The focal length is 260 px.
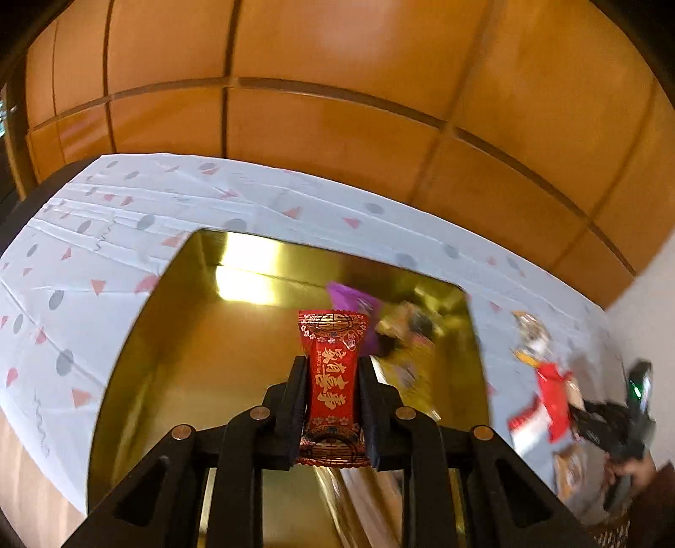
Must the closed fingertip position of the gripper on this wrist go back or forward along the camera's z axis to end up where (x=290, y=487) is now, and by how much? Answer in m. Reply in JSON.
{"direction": "forward", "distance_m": 0.023}

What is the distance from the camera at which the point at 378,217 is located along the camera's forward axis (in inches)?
14.85

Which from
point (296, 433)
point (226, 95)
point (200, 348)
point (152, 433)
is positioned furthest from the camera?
point (226, 95)

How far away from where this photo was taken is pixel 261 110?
14.03 inches

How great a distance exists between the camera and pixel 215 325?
0.221 m

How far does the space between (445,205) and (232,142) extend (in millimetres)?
424

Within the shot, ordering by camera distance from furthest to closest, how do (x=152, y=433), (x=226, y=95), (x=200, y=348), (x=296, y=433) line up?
1. (x=226, y=95)
2. (x=200, y=348)
3. (x=152, y=433)
4. (x=296, y=433)

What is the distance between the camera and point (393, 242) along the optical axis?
0.348 metres

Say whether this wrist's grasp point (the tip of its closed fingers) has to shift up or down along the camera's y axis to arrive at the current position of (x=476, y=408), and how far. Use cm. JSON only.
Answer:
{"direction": "down", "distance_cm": 6.1}

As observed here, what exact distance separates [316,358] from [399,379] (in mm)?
113

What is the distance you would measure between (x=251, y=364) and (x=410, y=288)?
0.168m

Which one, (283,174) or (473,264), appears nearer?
(473,264)

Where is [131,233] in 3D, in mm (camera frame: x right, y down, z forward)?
(-273, -82, 268)

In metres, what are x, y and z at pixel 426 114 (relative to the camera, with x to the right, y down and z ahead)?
(0.149, -0.283, 0.317)

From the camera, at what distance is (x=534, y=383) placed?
259 mm

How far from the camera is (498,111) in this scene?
0.270m

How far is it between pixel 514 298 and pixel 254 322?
38.7 centimetres

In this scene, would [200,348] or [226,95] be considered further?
[226,95]

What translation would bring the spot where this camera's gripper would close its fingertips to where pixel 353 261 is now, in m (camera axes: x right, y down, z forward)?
(0.020, -0.065, 0.108)

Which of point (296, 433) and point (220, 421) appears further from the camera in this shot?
point (220, 421)

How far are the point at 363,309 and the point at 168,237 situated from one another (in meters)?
0.253

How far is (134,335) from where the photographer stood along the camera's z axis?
149 mm

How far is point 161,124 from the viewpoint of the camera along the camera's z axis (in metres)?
0.380

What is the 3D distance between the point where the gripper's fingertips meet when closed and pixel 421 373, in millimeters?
101

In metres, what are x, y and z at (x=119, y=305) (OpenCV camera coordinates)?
(-0.228, 0.012, 0.209)

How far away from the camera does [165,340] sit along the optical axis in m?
0.196

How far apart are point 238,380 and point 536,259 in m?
0.620
